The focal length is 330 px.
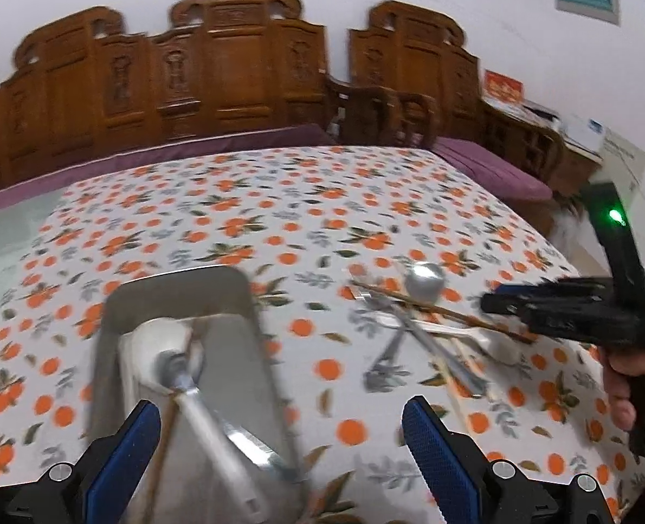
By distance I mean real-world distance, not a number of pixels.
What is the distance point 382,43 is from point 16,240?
148.4cm

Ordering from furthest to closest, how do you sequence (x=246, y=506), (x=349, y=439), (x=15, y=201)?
(x=15, y=201), (x=349, y=439), (x=246, y=506)

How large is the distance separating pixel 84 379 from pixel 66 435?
0.183 feet

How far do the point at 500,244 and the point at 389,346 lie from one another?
0.29 m

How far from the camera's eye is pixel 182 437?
192mm

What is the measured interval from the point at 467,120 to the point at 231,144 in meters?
1.15

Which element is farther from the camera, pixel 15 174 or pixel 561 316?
pixel 15 174

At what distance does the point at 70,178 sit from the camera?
0.90 m

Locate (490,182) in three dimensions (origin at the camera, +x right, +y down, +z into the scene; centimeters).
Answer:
(55.1, -27.5, 97.7)

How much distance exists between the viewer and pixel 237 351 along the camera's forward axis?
0.26 metres

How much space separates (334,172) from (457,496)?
0.58 m

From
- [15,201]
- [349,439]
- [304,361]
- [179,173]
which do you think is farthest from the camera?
[15,201]

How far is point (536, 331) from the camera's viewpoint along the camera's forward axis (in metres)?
0.19

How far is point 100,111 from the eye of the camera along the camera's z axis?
1.00 m

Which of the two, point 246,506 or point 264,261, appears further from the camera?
point 264,261

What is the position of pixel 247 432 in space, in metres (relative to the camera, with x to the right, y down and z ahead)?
(-0.050, 0.117, 0.204)

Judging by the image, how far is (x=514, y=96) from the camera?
144.8 cm

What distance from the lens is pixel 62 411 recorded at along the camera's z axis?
18.8cm

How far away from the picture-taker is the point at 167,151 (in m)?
1.03

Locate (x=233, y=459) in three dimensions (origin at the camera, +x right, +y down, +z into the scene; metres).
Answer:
(-0.050, 0.114, 0.165)

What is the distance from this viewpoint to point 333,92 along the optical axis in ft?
3.95

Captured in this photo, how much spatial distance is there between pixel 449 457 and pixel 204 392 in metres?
0.20

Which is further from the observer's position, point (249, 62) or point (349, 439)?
point (249, 62)
